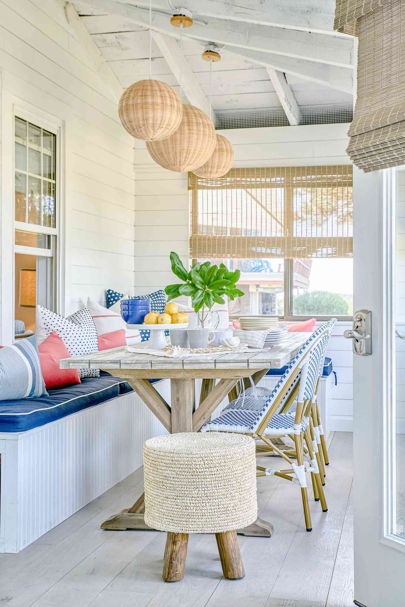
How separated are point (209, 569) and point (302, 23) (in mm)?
2649

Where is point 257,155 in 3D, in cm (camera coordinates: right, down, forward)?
(52, -140, 558)

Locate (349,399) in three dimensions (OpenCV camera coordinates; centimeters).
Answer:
(128, 83, 512)

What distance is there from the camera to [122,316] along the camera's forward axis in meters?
2.71

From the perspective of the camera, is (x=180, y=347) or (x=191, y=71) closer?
(x=180, y=347)

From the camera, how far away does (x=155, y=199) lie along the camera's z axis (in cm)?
579

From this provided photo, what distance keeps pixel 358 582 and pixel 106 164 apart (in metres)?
4.11

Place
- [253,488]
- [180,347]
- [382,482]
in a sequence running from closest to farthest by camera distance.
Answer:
[382,482]
[253,488]
[180,347]

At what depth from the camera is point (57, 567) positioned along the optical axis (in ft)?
7.52

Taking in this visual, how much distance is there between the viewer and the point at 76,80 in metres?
4.61

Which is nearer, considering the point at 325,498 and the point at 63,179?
the point at 325,498

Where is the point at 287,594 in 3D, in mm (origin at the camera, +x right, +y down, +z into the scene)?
(298, 1020, 2072)

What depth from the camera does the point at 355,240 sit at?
1.99 meters

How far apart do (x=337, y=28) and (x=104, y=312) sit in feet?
10.2

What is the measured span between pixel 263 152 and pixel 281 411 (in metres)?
3.23

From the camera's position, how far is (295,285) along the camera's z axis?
223 inches

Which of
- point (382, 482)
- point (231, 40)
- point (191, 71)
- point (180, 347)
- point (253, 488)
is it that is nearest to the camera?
point (382, 482)

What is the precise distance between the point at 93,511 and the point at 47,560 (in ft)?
1.93

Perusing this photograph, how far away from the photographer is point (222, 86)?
17.3 ft

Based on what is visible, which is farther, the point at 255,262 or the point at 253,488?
the point at 255,262

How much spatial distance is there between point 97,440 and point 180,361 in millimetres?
975

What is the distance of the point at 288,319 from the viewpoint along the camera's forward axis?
18.5 feet

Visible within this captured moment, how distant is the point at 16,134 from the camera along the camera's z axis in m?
3.90
